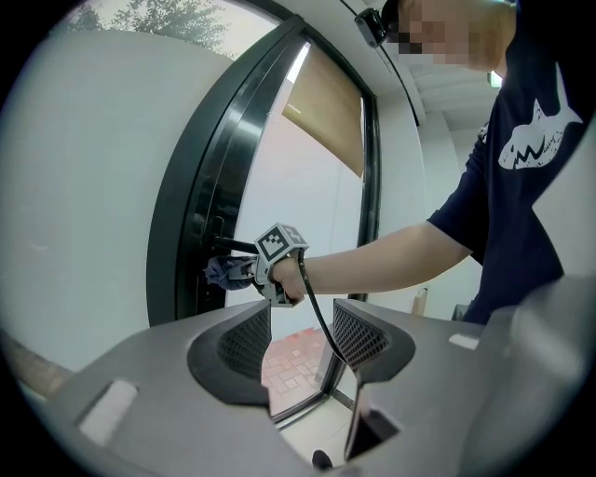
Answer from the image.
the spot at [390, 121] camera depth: 77.6 centimeters
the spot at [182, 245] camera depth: 24.1 centimeters
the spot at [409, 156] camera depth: 69.9 centimeters
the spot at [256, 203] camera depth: 40.1 centimeters
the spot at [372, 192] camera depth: 81.5 centimeters
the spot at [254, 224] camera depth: 40.2 centimeters
